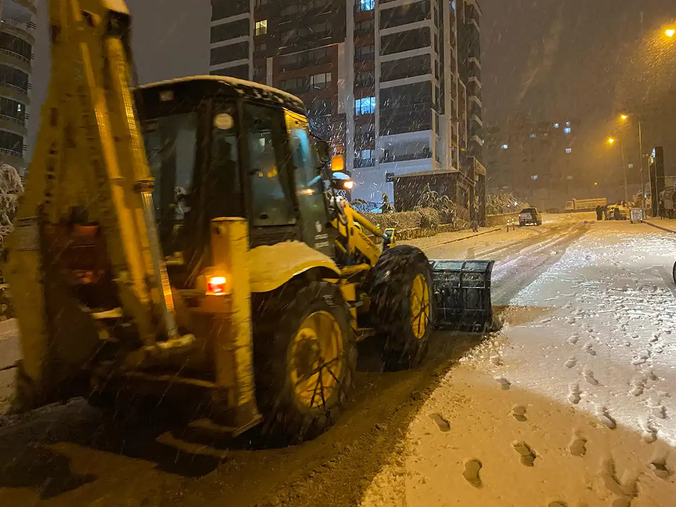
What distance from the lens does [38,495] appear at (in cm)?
324

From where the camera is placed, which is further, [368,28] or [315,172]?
[368,28]

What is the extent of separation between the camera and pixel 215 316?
310 centimetres

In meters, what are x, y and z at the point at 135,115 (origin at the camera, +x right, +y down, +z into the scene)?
(-1.29, -0.87, 3.08)

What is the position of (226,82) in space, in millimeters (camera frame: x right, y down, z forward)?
(-837, -1282, 3652)

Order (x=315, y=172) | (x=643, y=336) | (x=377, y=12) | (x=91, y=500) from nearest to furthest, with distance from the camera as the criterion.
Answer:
1. (x=91, y=500)
2. (x=315, y=172)
3. (x=643, y=336)
4. (x=377, y=12)

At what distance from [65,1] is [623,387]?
220 inches

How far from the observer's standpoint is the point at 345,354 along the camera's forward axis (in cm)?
408

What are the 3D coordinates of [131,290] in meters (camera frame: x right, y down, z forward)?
(-1.24, 0.22, 2.93)

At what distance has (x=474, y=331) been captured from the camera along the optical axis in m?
7.37

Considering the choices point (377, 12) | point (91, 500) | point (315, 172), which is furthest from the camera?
point (377, 12)

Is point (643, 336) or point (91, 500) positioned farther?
point (643, 336)

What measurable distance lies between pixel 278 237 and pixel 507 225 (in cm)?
3561

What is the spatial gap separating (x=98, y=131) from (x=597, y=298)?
365 inches

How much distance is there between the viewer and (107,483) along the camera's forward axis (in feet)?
11.1

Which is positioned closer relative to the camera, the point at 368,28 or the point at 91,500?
the point at 91,500

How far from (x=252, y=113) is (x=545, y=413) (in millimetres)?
3567

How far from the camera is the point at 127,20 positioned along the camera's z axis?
2.99 meters

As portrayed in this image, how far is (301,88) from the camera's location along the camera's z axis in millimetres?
60351

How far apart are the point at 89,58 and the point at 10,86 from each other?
40.6m

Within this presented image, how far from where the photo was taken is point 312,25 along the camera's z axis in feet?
194

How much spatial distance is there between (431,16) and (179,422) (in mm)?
55267

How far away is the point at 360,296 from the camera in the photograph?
17.3 feet
